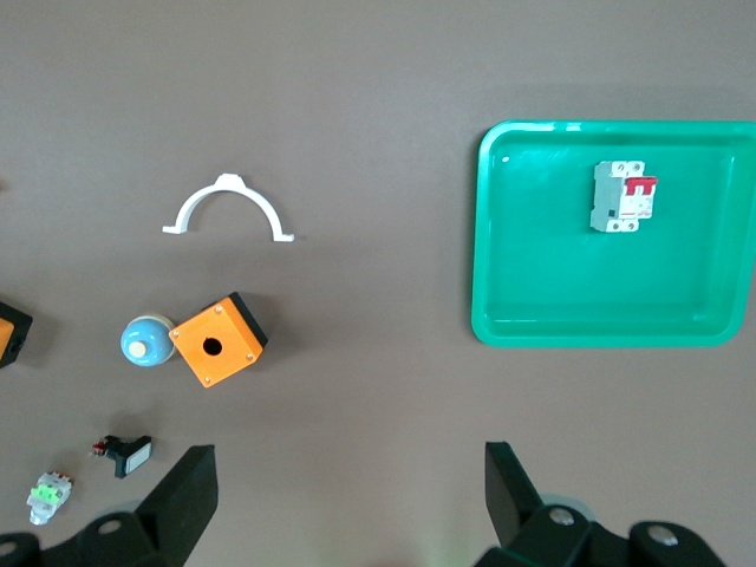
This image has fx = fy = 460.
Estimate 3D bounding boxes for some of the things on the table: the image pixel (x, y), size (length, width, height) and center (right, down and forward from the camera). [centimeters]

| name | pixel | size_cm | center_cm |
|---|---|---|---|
| orange black box | [223, 339] | [8.1, 7.9, 6.3] | [-18.3, 6.2, 54.6] |
| white plastic arch | [225, 182] | [14.7, 7.1, 1.9] | [-17.4, -9.0, 53.4] |
| black limit switch | [128, 455] | [6.9, 3.0, 4.9] | [-33.3, 22.1, 58.8] |

